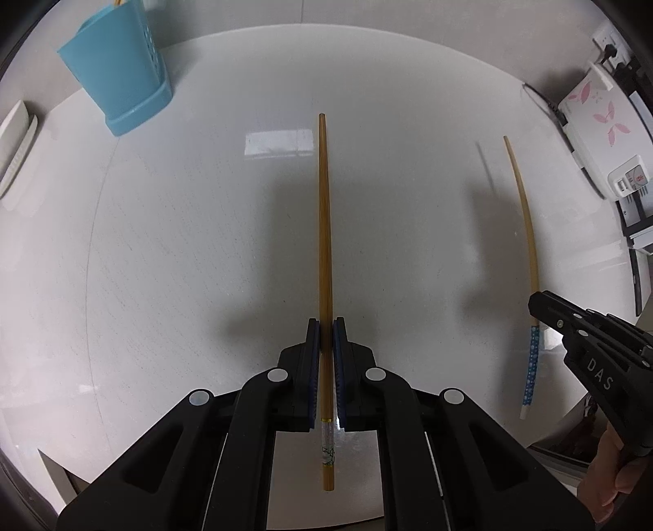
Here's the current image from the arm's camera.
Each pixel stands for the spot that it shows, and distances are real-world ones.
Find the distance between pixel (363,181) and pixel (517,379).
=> 212 mm
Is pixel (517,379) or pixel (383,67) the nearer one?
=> pixel (517,379)
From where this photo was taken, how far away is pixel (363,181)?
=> 172 mm
